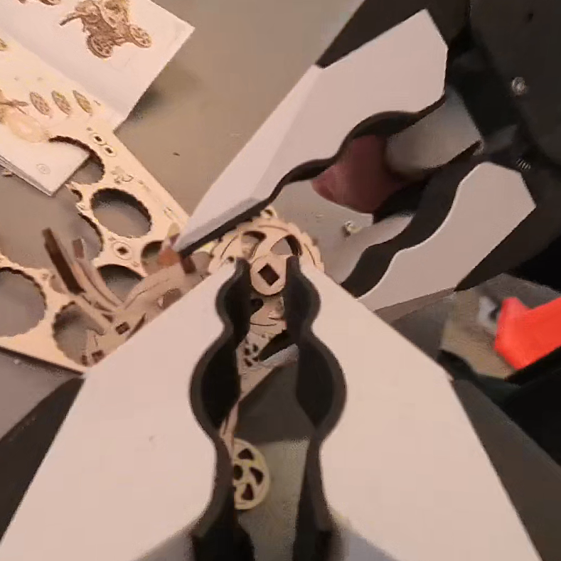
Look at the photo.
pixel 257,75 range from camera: 47.4 cm
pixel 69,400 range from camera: 8.8 cm
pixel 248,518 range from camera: 23.3 cm
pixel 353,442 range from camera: 8.1 cm
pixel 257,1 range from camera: 56.0 cm
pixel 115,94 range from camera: 34.4 cm
